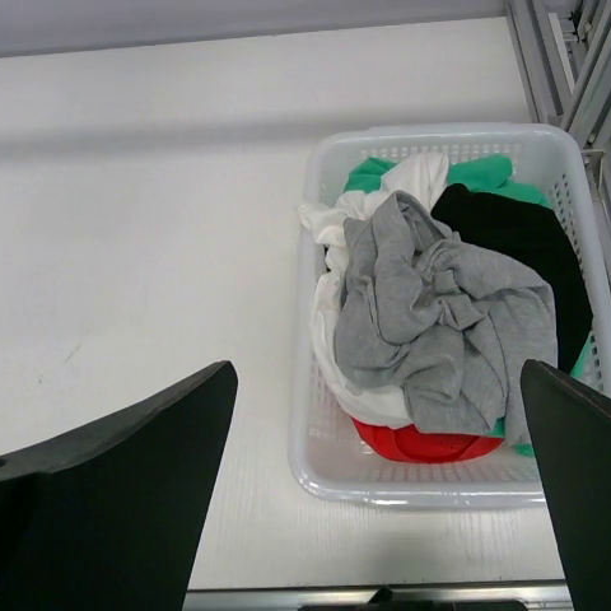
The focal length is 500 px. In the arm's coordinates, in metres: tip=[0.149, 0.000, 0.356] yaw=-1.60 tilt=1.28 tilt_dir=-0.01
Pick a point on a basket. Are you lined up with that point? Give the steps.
Basket: pixel (418, 484)
Going straight down, the gripper lands at: (400, 466)
Error right in the picture: about 0.015 m
Error up in the picture: about -0.018 m
Picture right, in the arm's axes = (cos(yaw), sin(yaw)) = (cos(-1.60), sin(-1.60)) = (-0.029, -1.000)
Picture up, in the arm's axes = (-sin(yaw), cos(yaw)) = (1.000, -0.029)
Move = error right * picture right + error up * picture up = 0.015 * (-0.029, -1.000) + (-0.018) * (1.000, -0.029) = (-0.018, -0.014) m
Goal = tip + move = (0.149, 0.000) + (-0.018, -0.014) = (0.131, -0.014) m
Length of the move = sqrt((-0.018)^2 + (-0.014)^2) = 0.023 m
Lined up (within 0.02 m)? 0.023 >= 0.02, so no
